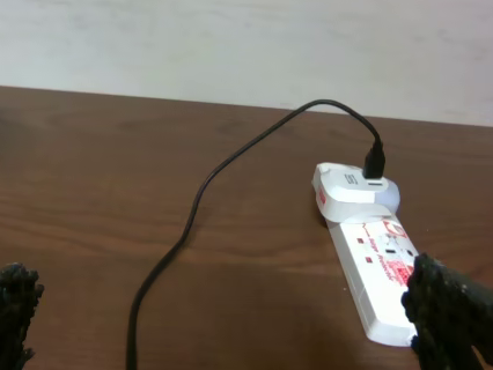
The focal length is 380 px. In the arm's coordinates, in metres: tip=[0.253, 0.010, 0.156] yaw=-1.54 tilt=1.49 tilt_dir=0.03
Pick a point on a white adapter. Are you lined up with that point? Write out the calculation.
White adapter: at (358, 201)
Spot straight below the gripper: below the picture
Gap right in the picture ≈ 0.129 m
Gap up in the picture ≈ 0.201 m
Picture right, in the arm's axes = (cos(yaw), sin(yaw)) = (cos(-1.54), sin(-1.54)) = (0.031, -1.000)
Picture up, in the arm's axes = (-sin(yaw), cos(yaw)) = (1.000, 0.031)
Move = gap right · picture right + gap up · picture up = 0.129 · (0.031, -1.000) + 0.201 · (1.000, 0.031) = (0.205, -0.123) m
New position = tip + move = (0.253, 0.010) + (0.205, -0.123) = (0.458, -0.113) m
Length of the move = √(0.205² + (-0.123)²) = 0.239 m
Lined up (within 0.02 m)? 0.239 ≥ 0.02, so no
